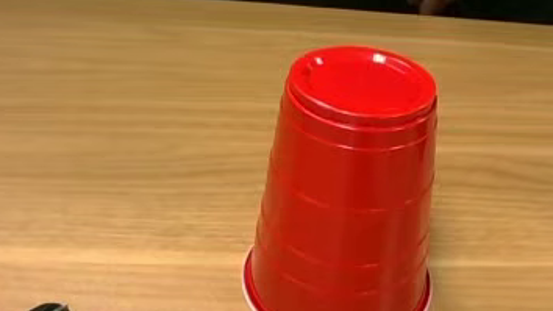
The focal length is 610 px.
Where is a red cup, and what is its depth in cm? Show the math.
Pixel: (335, 272)
Endpoints: (264, 197), (431, 202)
Size in the image = √((431 - 264)² + (202 - 197)²) = 167 px
Physical size ≈ 7.2 cm
Depth = focal length × physical size / size in the image = 610 × 7.2 / 167 = 26.3 cm
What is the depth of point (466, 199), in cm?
37.8
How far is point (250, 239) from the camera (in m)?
0.325
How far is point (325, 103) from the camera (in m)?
0.232
